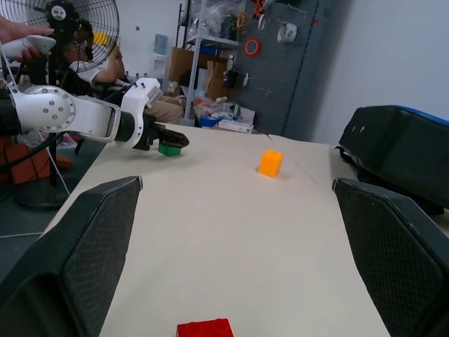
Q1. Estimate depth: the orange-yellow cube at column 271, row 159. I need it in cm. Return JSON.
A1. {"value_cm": 52.4}

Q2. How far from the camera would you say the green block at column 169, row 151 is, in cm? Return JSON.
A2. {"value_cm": 52.0}

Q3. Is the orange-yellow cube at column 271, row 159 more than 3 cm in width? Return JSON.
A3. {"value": true}

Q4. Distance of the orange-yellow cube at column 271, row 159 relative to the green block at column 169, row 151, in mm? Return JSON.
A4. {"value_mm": 193}

